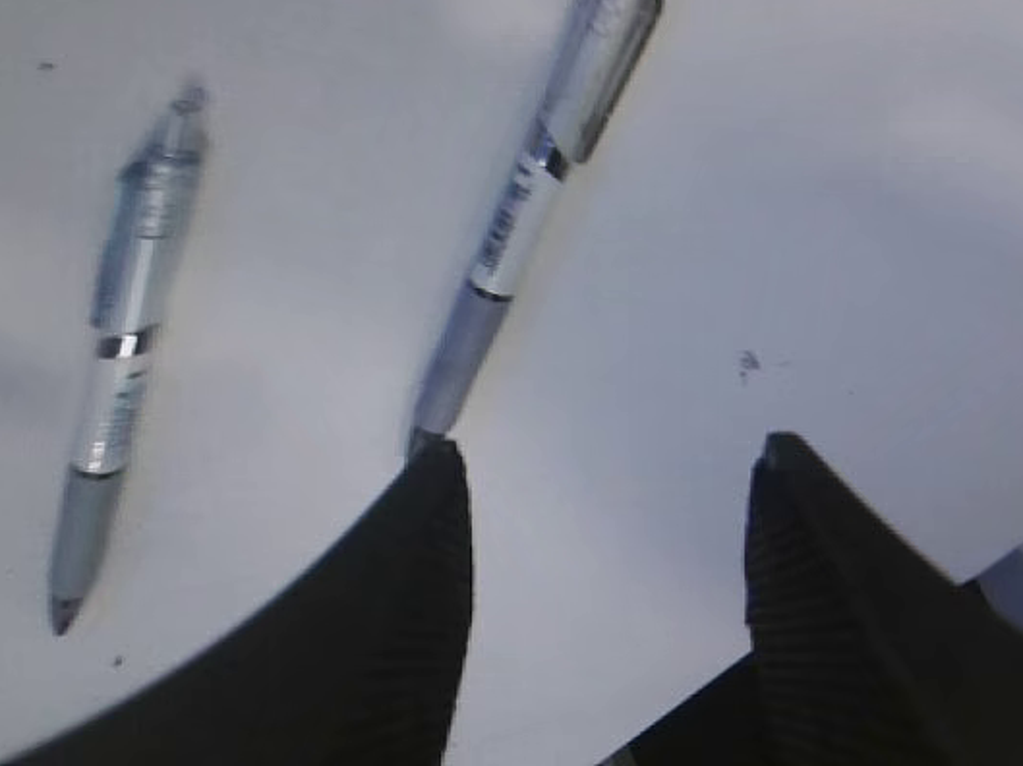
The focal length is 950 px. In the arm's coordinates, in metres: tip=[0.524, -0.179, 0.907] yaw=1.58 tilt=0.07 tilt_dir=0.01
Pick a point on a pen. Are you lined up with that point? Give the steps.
Pen: at (542, 186)
Where the gripper would land: (595, 155)
Offset right in the image ≈ -0.011 m
Offset up in the image ≈ -0.005 m
Image right, in the arm's axes = (cos(yaw), sin(yaw)) = (cos(1.58), sin(1.58)) = (-0.009, 1.000)
Image up, in the arm's axes = (-sin(yaw), cos(yaw)) = (-1.000, -0.009)
Move = offset right * image right + offset up * image up = -0.011 * (-0.009, 1.000) + (-0.005) * (-1.000, -0.009) = (0.005, -0.011) m
Goal = tip + move = (0.524, -0.179) + (0.005, -0.011) = (0.529, -0.190) m
Length of the move = sqrt(0.005^2 + (-0.011)^2) = 0.012 m
Lined up (within 0.02 m)? 0.012 < 0.02, so yes
